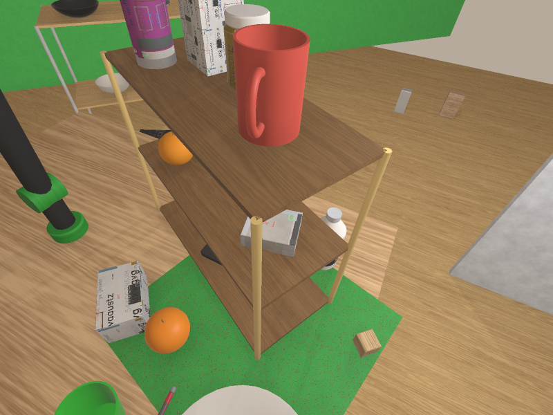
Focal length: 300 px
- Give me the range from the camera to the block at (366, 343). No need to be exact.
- ~56 cm
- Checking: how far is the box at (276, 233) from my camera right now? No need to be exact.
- ~47 cm
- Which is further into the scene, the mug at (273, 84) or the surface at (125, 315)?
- The surface at (125, 315)
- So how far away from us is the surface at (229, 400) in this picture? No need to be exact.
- ~50 cm
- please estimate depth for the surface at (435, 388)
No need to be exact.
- ~136 cm
